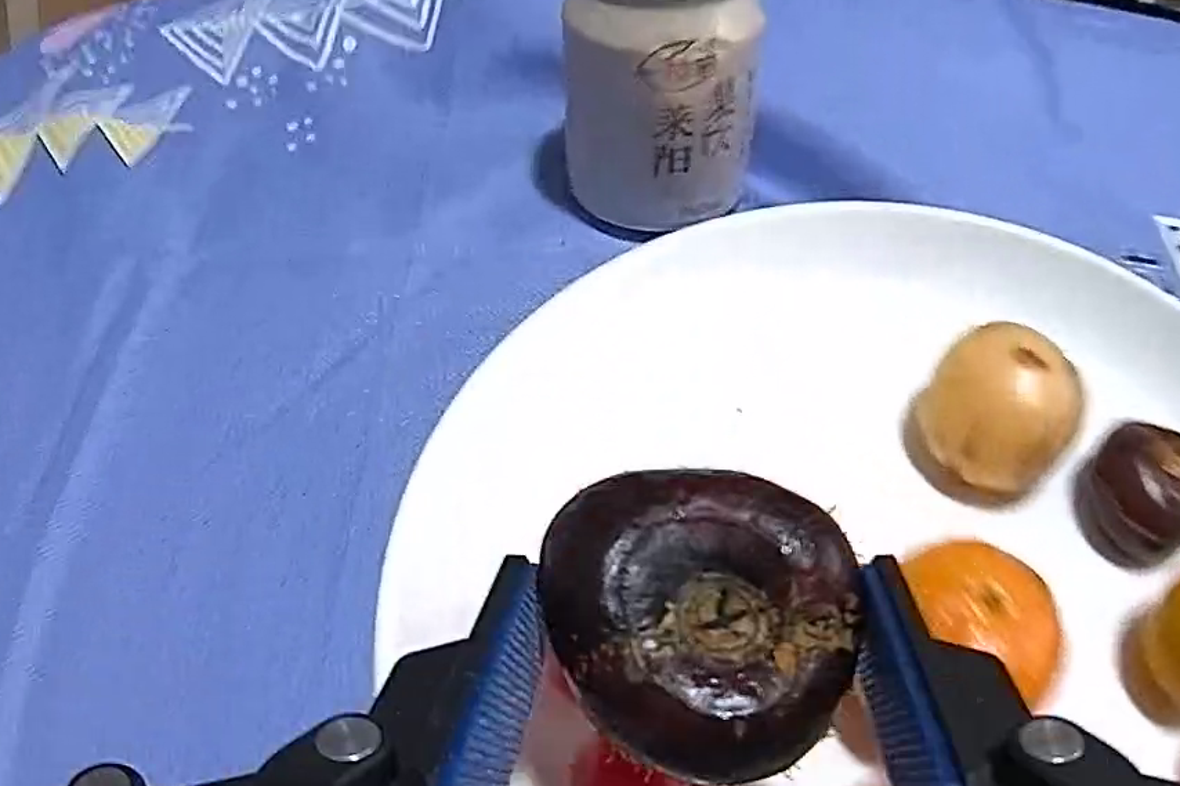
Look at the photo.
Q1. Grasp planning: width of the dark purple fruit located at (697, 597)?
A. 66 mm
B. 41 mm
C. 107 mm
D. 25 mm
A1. B

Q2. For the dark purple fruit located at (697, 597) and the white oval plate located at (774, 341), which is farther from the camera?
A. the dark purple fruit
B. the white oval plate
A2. B

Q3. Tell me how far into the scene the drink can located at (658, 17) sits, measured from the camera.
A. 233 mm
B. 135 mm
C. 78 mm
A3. A

